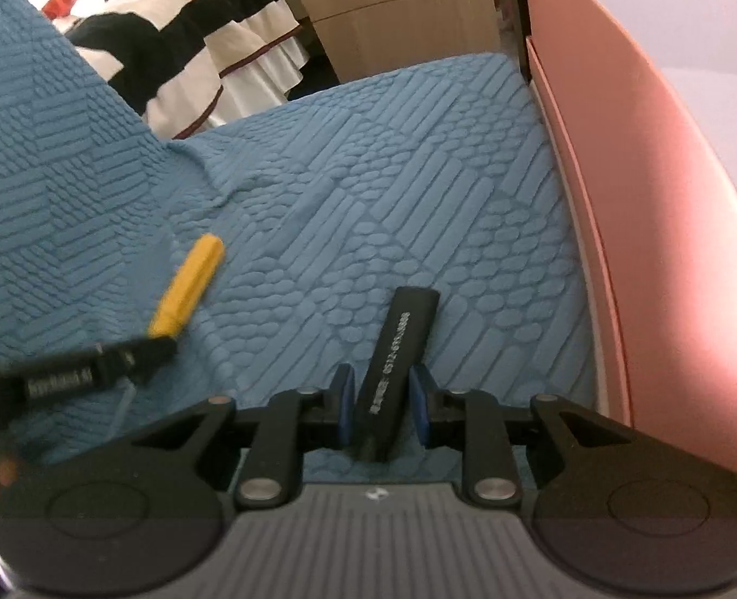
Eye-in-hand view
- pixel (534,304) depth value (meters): 0.177
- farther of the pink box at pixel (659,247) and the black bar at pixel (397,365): black bar
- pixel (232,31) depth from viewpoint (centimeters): 52.7
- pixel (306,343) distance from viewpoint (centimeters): 21.3
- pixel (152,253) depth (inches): 12.2
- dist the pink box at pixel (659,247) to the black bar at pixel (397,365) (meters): 0.116
